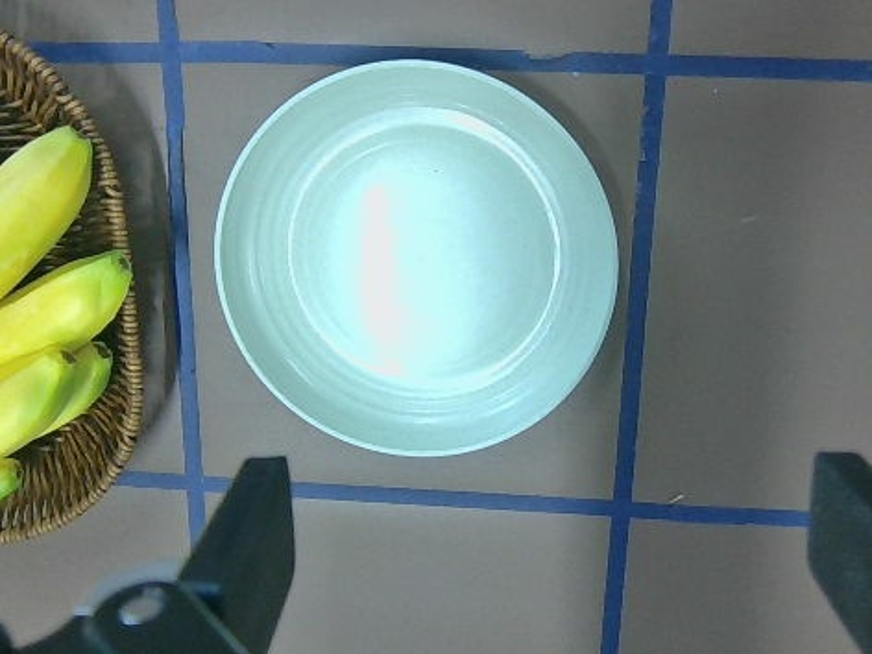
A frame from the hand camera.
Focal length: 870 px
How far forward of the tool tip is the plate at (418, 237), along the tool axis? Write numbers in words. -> Twenty-eight centimetres
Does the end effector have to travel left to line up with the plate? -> Yes
